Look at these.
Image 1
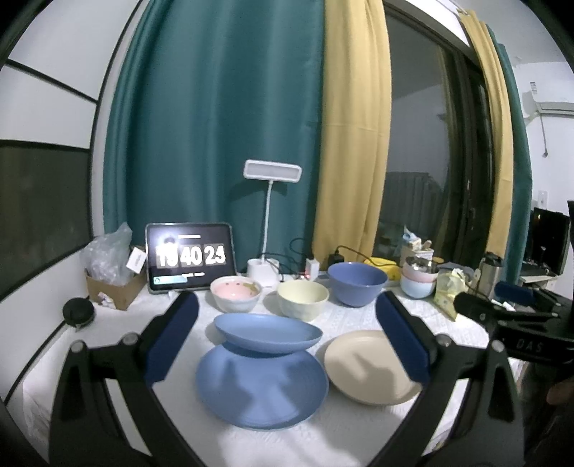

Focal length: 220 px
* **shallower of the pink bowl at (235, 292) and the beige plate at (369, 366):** The beige plate
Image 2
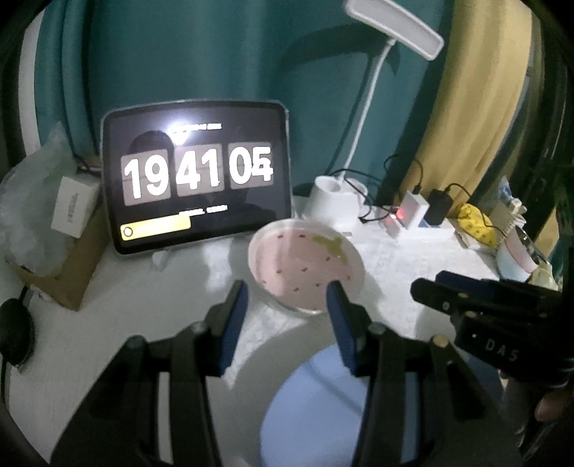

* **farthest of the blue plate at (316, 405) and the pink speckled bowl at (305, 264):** The pink speckled bowl
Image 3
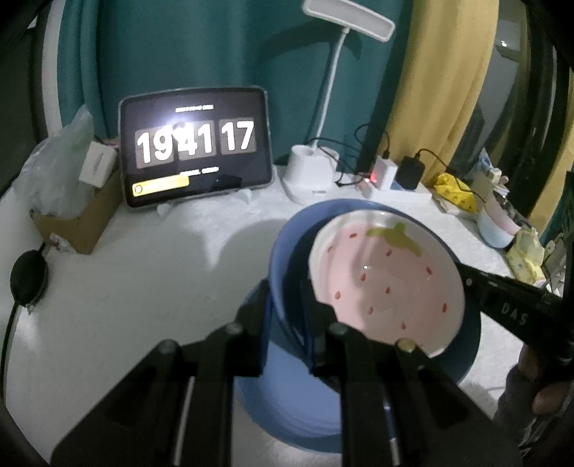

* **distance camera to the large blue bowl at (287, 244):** 13.8 centimeters
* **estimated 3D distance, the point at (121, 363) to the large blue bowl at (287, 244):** 19.5 centimeters
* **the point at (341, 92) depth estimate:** 33.5 centimeters
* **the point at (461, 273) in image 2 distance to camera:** 31.5 centimeters
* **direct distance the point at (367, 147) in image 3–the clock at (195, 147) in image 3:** 35.7 centimeters
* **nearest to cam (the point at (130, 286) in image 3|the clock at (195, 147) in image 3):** The point at (130, 286) in image 3
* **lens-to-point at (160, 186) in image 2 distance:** 22.1 centimeters
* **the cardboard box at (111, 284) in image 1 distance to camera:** 35.7 centimeters
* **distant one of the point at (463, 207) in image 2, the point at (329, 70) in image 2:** The point at (463, 207) in image 2
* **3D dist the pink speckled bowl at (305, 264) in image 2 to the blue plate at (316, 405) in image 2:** 16.7 centimeters
